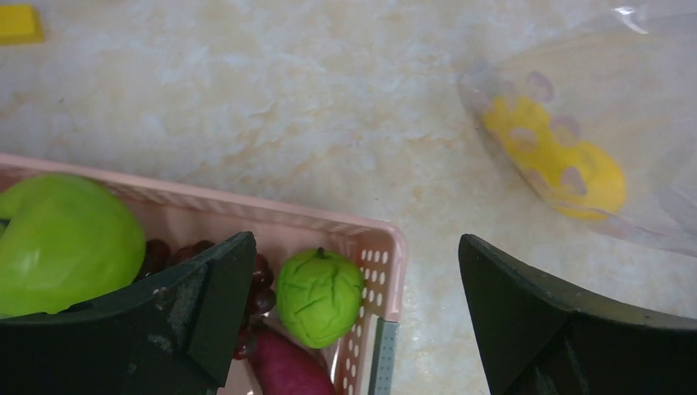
In a y-up frame laid over the photo, is the y component of the offset vector from the sweet potato toward the small green fruit at (x=319, y=296) positive or negative? Answer: positive
From the camera's view, which side of the sweet potato, left or right, is farther from the gripper? Answer: left
